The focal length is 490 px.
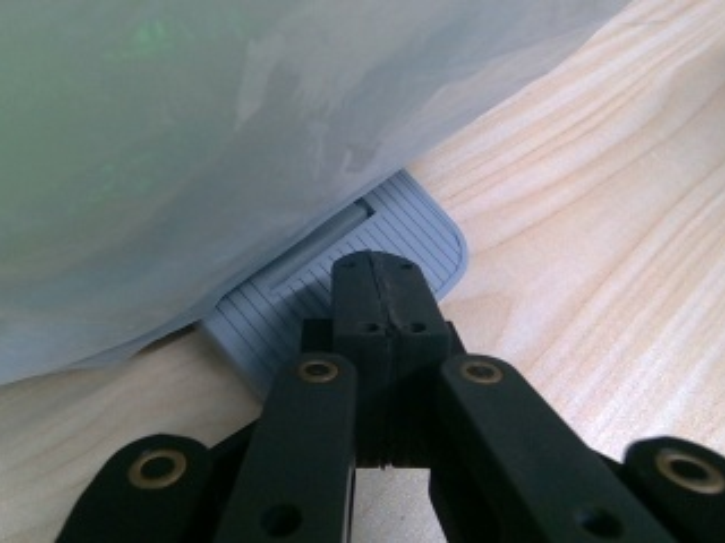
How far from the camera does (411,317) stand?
79 millimetres

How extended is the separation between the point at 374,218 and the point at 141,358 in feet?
0.218

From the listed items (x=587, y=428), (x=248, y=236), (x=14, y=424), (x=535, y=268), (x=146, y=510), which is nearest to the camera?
(x=146, y=510)

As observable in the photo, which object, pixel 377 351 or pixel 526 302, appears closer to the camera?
pixel 377 351

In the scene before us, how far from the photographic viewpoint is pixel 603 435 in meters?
0.127

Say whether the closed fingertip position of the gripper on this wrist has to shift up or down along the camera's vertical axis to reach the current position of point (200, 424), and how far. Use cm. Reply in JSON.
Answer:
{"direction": "down", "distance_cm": 2.6}

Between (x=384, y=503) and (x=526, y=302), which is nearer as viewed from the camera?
(x=384, y=503)

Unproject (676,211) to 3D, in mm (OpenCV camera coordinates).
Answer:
(111, -21, 181)

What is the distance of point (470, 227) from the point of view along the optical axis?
0.154 m

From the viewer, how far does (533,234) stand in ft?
0.522

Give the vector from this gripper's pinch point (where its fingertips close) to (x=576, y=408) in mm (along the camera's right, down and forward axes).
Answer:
(53, 28, 16)

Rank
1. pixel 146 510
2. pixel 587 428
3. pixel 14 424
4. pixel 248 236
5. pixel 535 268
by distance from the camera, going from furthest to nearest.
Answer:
pixel 535 268 > pixel 587 428 > pixel 14 424 > pixel 248 236 > pixel 146 510

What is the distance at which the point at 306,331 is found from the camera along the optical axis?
86 mm

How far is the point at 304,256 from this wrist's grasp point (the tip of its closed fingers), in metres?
0.019

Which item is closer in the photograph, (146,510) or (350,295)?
(146,510)

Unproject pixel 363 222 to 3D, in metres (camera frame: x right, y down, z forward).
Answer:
(0.000, -0.013, 0.127)

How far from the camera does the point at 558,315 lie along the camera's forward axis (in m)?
0.144

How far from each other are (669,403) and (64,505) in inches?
5.82

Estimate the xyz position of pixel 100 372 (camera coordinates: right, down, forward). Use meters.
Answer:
(-0.058, 0.022, 0.106)

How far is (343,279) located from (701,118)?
20.6 centimetres

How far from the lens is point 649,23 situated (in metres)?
0.258

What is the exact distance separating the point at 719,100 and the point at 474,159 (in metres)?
0.141

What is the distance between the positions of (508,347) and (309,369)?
0.079m

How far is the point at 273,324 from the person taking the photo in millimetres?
107

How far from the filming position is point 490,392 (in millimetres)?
65

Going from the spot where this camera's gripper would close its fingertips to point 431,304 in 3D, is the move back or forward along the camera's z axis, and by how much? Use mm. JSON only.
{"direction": "back", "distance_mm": 30}

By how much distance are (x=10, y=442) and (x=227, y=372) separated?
0.045 meters
